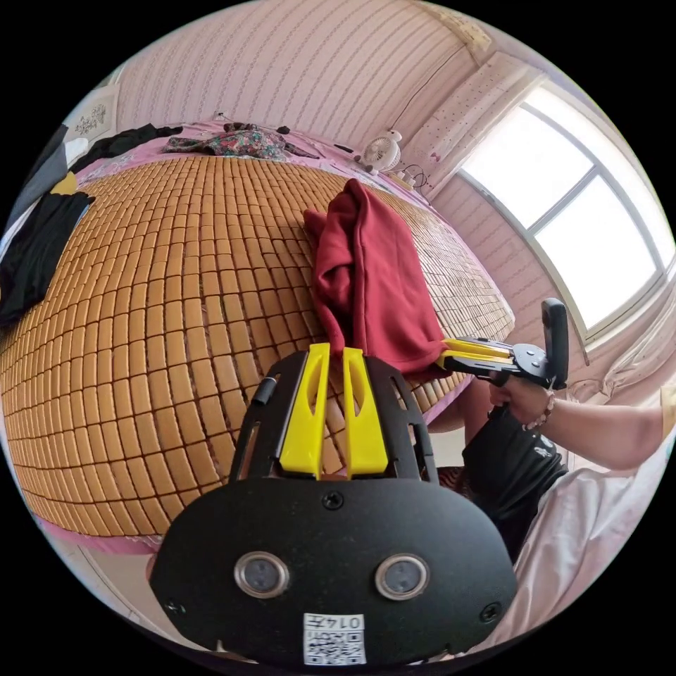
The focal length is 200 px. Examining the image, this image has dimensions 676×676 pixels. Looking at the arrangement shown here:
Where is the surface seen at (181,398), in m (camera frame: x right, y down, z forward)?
(-0.151, 0.051, 0.148)

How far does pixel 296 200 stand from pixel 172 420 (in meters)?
0.493

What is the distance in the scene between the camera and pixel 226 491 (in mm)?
44

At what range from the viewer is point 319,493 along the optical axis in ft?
0.155

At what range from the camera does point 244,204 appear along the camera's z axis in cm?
31.2

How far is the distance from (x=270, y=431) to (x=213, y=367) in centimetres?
15.0

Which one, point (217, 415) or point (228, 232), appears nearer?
point (217, 415)

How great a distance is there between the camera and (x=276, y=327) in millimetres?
230

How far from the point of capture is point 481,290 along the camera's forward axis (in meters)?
0.706

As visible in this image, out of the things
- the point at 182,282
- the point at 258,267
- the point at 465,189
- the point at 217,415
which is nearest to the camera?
the point at 217,415

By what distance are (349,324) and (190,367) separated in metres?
0.178

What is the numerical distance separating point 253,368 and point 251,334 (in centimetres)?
4.1

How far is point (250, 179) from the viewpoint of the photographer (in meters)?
0.368

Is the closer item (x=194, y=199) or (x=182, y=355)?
(x=182, y=355)

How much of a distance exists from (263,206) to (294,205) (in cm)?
8.0

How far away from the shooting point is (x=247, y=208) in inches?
12.11

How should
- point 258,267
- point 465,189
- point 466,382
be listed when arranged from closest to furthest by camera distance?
point 258,267, point 466,382, point 465,189

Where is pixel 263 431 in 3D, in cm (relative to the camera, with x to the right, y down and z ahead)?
(-3.0, 3.4, 6.9)

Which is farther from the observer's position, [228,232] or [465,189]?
[465,189]

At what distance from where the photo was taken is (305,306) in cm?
26.1

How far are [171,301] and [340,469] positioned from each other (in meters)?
0.268

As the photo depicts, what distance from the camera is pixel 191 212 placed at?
0.796 feet

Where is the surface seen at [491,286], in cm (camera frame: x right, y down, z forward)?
(80.7, -30.9, 85.0)
